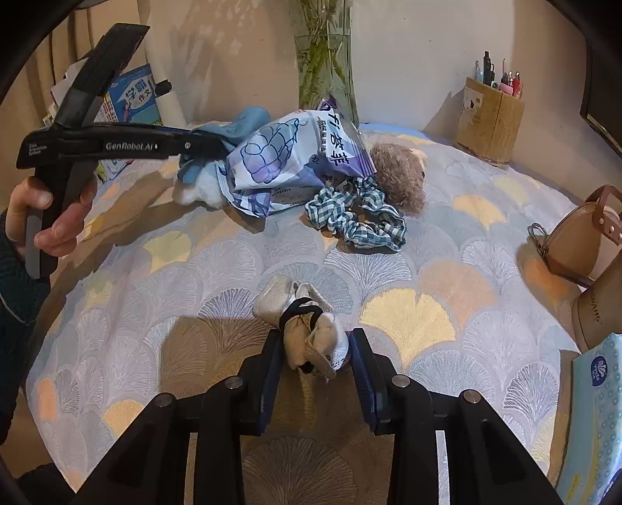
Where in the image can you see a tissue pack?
(594,411)

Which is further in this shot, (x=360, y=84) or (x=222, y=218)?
(x=360, y=84)

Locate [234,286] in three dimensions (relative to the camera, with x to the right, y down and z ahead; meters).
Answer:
(-0.052, 0.009, 0.154)

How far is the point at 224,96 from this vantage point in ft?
1.178

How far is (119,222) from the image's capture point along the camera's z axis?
8.78 inches

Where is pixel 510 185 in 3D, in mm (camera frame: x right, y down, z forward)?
(250, -112, 212)

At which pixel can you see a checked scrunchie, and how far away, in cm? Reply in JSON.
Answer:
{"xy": [358, 217], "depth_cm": 16.3}

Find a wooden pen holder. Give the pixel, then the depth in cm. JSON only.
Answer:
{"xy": [490, 128], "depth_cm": 20.9}

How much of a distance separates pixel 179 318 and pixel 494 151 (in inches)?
15.85

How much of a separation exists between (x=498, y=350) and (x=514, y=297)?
0.159 feet

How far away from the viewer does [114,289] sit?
161 mm

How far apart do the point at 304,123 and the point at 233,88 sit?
0.350 m

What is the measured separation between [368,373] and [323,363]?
2.1 cm

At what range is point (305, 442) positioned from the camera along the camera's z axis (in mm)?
97

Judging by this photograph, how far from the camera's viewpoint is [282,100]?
0.349m

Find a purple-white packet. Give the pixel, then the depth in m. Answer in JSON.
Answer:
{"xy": [287, 155], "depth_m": 0.158}

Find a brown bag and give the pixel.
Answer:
[583, 241]

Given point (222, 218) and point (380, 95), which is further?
point (380, 95)

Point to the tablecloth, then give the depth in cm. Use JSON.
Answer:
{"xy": [388, 310], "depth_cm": 13.7}

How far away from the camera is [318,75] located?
25.7 centimetres

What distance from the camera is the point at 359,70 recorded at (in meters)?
0.274

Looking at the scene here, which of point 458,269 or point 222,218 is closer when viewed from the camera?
point 458,269

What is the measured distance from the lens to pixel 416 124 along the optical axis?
0.320m
